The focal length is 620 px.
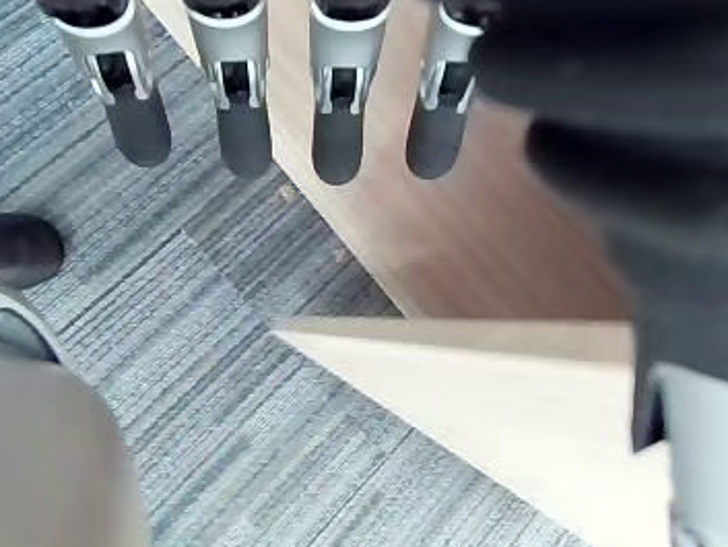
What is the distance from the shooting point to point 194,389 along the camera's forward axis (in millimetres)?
570

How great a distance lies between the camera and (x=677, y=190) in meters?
0.048

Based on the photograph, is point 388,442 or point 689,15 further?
point 388,442

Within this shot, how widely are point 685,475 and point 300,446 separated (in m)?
0.572

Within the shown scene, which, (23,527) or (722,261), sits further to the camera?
(23,527)

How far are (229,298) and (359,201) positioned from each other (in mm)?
154

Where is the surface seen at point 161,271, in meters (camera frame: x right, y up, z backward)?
(-0.187, 0.002, -0.565)

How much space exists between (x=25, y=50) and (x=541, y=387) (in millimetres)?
540

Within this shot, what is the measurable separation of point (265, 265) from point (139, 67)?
47.1 centimetres

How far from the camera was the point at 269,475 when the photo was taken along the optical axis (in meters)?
0.592

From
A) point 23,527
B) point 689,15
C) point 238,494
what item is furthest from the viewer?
point 238,494

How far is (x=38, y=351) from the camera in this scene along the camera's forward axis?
0.703 feet

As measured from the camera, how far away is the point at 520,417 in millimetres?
235

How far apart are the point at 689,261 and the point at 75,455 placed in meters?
0.185

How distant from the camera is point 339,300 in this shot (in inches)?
24.88

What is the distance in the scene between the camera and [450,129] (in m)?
0.141

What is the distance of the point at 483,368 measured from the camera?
0.646 ft

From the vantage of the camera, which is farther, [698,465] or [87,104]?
[87,104]

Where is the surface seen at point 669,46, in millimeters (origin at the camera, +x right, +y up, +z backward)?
(21, 16, -45)

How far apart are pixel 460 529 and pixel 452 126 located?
2.016 feet

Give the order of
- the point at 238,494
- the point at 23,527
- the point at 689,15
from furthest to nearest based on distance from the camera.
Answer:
the point at 238,494 > the point at 23,527 > the point at 689,15

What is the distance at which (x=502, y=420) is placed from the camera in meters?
0.257

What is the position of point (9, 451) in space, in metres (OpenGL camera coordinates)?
(-0.100, -0.050, -0.169)
